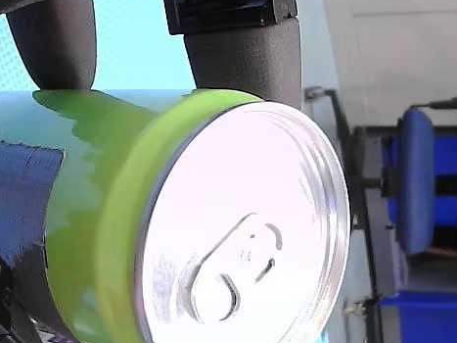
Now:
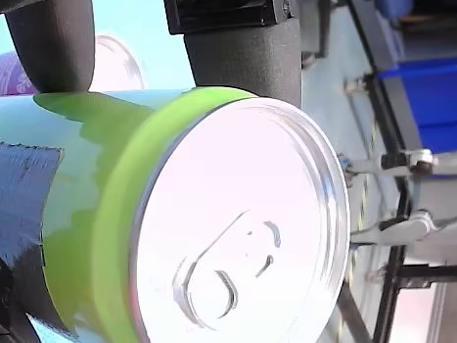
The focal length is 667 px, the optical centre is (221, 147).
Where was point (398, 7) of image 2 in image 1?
[420, 239]
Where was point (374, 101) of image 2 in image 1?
[369, 327]
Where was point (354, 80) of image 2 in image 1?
[355, 303]
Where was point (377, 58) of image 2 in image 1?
[380, 283]
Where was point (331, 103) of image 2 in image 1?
[328, 322]
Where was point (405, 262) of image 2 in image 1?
out of view
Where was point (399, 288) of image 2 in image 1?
out of view
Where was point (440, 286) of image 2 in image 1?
out of view
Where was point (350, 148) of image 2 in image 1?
out of view
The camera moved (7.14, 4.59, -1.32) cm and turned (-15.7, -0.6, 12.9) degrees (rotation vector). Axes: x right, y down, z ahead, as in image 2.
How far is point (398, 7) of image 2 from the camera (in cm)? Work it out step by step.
In image 1: (420, 239)
Lens distortion: too large to triangulate
Estimated depth ≈ 187.4 cm
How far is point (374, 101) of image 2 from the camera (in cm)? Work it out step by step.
In image 1: (369, 327)
Lens distortion: too large to triangulate
Estimated depth ≈ 263.3 cm
